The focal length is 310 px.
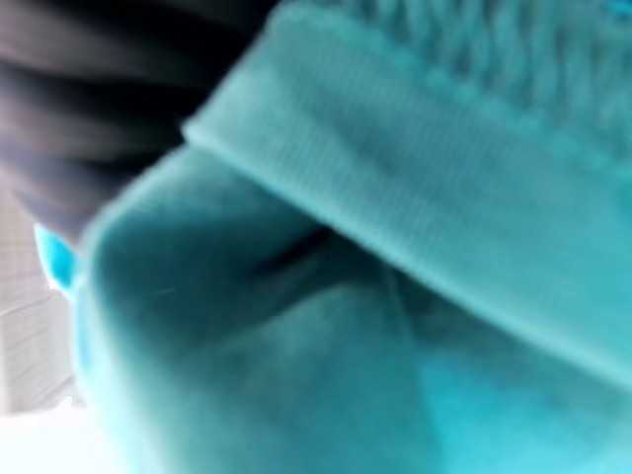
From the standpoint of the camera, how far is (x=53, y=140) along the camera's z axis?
0.248ft

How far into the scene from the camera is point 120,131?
0.07 metres

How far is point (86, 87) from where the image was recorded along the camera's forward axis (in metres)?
0.06

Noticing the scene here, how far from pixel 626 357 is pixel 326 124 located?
0.05m

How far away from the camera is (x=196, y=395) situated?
0.05 metres

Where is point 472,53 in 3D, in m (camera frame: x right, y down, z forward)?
(0.022, -0.025, 0.039)

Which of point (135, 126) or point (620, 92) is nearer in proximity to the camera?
point (620, 92)

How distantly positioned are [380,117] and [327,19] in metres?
0.01

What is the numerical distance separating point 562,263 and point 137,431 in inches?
2.64

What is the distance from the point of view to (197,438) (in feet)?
0.16

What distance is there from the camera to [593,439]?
0.145 ft

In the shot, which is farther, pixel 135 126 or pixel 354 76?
pixel 135 126

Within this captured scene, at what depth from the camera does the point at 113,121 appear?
67mm

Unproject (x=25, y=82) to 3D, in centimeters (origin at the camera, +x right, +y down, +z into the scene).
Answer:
(-4.7, -2.9, 5.3)

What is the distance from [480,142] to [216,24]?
0.04 m

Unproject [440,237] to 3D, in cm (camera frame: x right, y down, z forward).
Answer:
(1.9, -0.2, 4.2)

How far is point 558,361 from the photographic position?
4.3 cm

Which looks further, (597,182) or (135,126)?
(135,126)

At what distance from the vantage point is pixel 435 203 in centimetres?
4.2

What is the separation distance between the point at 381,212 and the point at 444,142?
0.01m

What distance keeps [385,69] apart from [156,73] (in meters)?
0.04
